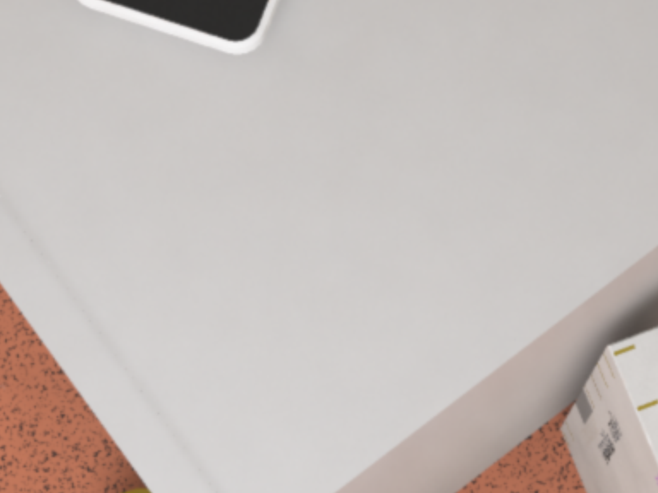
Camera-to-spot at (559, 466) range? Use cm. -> ~87 centimeters.
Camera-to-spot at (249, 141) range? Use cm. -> ~57 centimeters.
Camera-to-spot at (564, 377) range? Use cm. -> ~73 centimeters.
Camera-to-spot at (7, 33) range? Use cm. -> ~59 centimeters.
